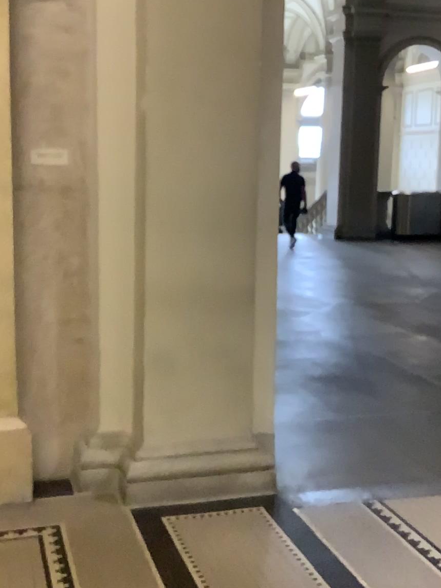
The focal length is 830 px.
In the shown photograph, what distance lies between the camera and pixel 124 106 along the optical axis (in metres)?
3.74

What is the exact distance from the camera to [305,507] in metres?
3.87

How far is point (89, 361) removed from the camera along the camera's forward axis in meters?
4.07

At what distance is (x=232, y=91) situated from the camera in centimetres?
385

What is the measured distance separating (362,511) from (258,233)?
139 centimetres

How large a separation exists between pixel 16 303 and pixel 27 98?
0.97 m

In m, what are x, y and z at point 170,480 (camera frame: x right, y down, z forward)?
(-0.24, 0.87, 3.90)

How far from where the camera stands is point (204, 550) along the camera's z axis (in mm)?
3423

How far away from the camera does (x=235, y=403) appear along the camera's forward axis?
4101mm

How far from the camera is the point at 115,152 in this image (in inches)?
150

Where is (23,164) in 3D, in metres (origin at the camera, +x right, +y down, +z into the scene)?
(-0.93, -0.61, 3.90)

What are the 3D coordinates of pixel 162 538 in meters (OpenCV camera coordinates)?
(-0.24, 1.02, 3.52)

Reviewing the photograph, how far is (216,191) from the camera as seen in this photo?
383cm

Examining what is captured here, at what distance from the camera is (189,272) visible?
3828 millimetres
